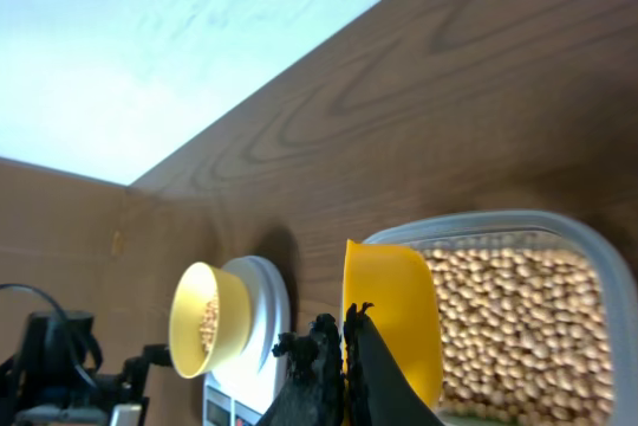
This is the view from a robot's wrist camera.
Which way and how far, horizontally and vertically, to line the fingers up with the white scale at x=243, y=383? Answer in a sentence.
The horizontal and vertical correction to target the white scale is 3.8 in to the left and 10.9 in down.
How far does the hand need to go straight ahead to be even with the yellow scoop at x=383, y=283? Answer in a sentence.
The fingertips would draw even with the yellow scoop at x=383, y=283 after a forward move of 0.9 in.
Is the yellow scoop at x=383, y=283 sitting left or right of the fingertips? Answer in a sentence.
In the photo, the yellow scoop at x=383, y=283 is found to the right of the gripper.
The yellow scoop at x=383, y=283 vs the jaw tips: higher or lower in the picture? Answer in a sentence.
The yellow scoop at x=383, y=283 is higher in the picture.
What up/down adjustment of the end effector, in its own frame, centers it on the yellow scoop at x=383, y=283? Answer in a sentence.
For the arm to point straight at the yellow scoop at x=383, y=283, its up/down shift in the gripper's own frame is 0.2 in up.
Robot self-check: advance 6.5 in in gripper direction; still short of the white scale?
yes
